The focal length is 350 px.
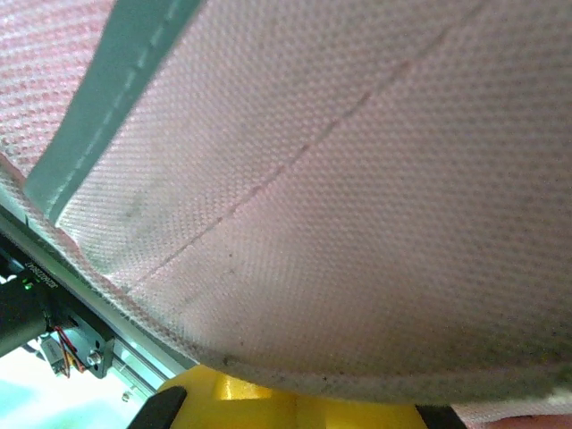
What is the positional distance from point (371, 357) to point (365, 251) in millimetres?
20

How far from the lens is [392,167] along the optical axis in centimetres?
4.7

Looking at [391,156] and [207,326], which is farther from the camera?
[207,326]

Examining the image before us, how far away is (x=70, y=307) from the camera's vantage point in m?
0.329

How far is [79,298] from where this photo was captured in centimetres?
32.9

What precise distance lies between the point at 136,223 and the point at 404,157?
4.8 centimetres

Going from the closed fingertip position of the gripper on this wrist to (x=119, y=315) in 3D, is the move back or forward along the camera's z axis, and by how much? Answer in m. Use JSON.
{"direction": "forward", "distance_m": 0.215}

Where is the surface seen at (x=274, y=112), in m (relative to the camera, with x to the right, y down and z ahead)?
(-0.002, -0.015, 0.049)

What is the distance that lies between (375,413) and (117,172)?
61 mm

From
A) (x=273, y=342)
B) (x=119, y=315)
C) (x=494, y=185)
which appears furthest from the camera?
(x=119, y=315)

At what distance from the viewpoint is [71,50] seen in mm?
61

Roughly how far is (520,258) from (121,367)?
0.371m

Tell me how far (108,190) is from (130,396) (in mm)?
355

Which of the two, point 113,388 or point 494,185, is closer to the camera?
point 494,185

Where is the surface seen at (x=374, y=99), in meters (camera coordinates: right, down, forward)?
(0.011, -0.015, 0.045)

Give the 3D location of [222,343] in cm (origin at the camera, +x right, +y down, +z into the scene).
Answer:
(-1.2, 2.5, 6.9)

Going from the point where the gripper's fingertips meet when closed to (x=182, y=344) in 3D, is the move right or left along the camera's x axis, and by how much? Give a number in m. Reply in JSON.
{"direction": "left", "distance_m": 0.023}

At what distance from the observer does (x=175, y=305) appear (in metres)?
0.070

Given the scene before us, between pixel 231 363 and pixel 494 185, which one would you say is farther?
pixel 231 363

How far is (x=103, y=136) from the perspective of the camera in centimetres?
6.2

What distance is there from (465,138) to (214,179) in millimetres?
36

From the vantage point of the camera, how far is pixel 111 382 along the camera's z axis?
1.163ft

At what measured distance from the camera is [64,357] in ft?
1.128

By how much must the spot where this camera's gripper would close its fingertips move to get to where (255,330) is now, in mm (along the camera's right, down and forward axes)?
(-8, -14, -27)

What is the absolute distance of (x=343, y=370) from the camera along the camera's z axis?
0.062m

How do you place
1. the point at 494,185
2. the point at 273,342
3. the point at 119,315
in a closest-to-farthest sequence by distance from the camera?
the point at 494,185, the point at 273,342, the point at 119,315

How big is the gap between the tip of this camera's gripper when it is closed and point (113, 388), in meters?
0.348
